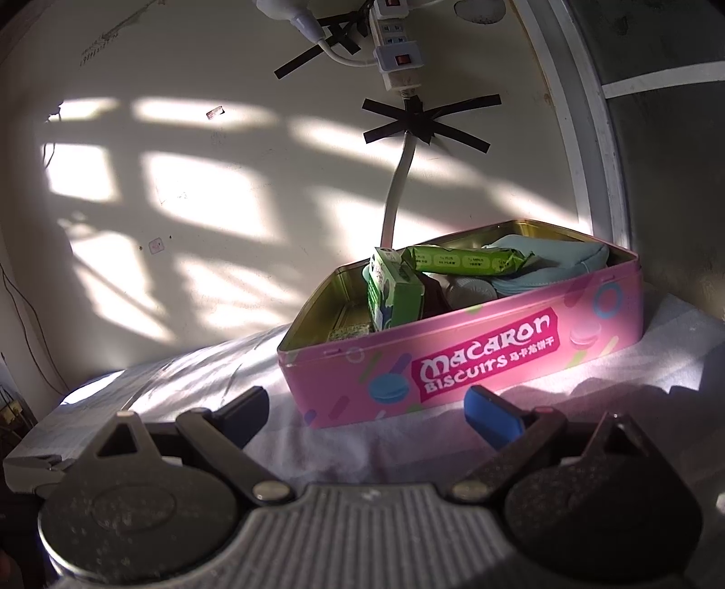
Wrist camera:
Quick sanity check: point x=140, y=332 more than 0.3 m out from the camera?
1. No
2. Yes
2. Yes
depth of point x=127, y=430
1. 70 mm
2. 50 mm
1. 70 mm
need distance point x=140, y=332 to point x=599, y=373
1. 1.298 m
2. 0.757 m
2. 0.757 m
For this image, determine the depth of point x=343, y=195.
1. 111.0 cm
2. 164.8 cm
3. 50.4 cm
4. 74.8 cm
3. 50.4 cm
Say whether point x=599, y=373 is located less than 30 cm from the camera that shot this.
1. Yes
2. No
1. Yes
